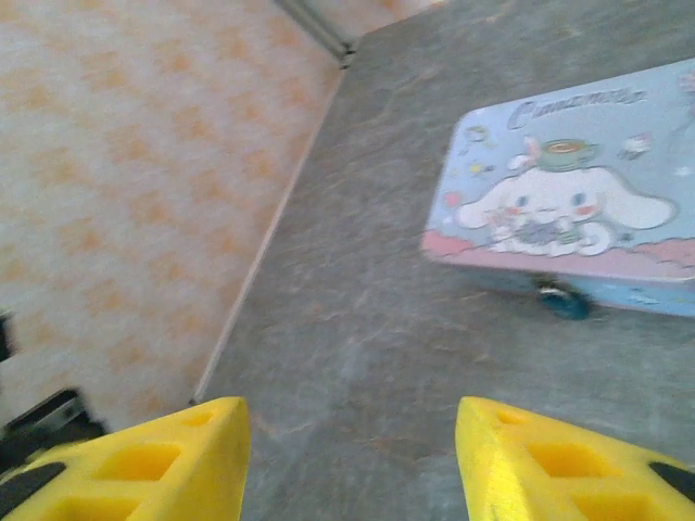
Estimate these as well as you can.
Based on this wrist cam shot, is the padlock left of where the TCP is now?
No

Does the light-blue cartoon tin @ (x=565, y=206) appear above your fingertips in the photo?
Yes

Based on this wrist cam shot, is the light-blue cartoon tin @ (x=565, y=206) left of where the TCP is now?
No

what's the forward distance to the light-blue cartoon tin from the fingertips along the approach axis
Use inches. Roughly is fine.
7 inches

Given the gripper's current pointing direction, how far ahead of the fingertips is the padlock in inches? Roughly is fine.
7 inches

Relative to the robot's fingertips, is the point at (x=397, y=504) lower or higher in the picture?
Lower

